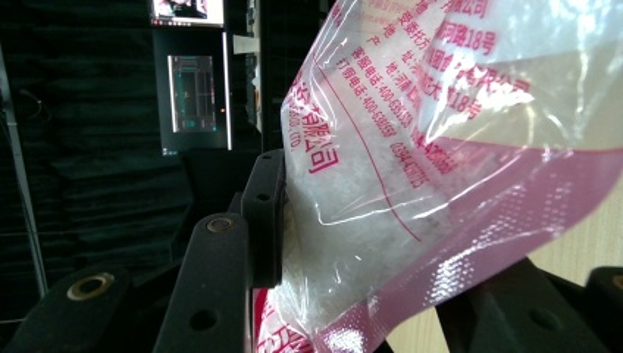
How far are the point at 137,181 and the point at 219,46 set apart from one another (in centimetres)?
118.9

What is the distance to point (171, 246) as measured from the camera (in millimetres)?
1815

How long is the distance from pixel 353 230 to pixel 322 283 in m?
0.017

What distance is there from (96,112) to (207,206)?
979 mm

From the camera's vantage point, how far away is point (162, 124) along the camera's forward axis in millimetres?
1755

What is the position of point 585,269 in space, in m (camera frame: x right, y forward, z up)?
(0.172, 0.198, -0.058)

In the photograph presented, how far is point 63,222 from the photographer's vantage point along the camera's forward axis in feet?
7.377

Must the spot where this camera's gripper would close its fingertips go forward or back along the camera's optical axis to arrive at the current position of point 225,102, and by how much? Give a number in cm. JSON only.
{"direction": "forward", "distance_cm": 164.5}

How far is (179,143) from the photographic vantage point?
179.4 cm

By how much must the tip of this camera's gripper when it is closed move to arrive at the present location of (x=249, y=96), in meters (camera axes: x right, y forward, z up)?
(-0.334, 1.550, 0.426)

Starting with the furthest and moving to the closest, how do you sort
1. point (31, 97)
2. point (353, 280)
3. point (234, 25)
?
point (31, 97) > point (234, 25) > point (353, 280)

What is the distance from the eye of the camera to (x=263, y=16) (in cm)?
123.5

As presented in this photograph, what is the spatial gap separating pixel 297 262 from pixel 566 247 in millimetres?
213

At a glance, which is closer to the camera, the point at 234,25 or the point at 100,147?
the point at 234,25

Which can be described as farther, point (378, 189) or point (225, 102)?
point (225, 102)

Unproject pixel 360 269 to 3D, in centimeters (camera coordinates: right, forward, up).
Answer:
(1.2, 7.5, -2.2)

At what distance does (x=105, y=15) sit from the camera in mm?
1997

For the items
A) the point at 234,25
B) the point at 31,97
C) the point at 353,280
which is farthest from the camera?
the point at 31,97

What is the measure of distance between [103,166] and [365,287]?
2.584 meters

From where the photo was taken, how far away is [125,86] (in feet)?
6.911

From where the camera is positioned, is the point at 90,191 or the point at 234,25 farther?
the point at 90,191

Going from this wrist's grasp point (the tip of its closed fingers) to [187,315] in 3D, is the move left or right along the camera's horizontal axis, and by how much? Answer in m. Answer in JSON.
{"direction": "left", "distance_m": 0.029}

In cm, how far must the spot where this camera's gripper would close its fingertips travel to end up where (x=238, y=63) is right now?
175.9

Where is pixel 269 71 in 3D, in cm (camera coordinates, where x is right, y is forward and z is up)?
(-17.0, 130.5, 43.1)

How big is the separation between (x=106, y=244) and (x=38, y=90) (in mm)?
1124

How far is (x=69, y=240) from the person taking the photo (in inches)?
89.93

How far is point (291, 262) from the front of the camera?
0.293 feet
